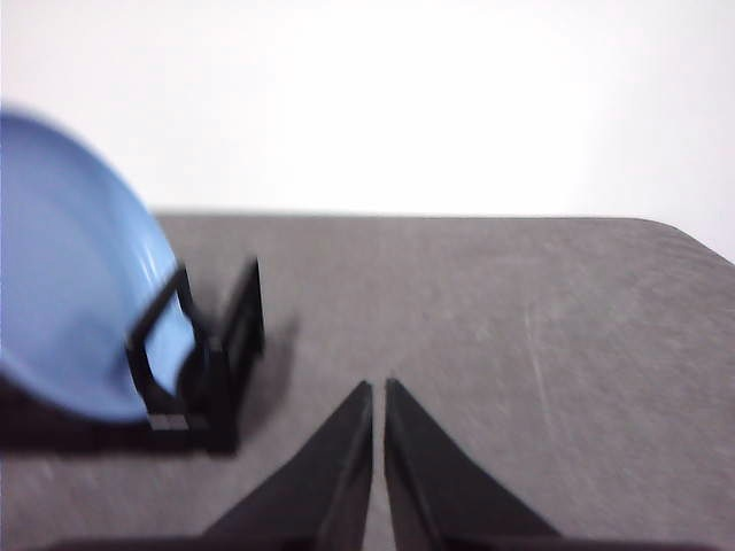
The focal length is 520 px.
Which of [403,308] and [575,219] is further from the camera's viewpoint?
[575,219]

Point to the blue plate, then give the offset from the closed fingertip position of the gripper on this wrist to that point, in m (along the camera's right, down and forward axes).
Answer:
(69,277), offset (-0.201, -0.027, 0.215)

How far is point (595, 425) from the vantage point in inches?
13.62

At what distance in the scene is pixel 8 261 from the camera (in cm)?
29.5

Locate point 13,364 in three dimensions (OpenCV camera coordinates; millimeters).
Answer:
(-172, 43, 246)

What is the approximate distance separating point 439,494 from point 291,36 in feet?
2.150

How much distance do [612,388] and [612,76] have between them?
0.456 metres

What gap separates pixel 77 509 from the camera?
0.907ft

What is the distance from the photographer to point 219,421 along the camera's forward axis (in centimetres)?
30.6

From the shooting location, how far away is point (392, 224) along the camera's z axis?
0.703 meters

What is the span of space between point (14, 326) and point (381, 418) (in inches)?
8.66

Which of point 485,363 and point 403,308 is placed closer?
point 485,363

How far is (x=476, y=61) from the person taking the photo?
0.653 meters

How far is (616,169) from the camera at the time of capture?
2.354 ft

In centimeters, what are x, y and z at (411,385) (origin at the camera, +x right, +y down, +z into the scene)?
(2.6, 8.2, 38.0)

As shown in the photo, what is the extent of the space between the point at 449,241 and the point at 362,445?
566mm

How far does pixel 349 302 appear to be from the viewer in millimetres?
494
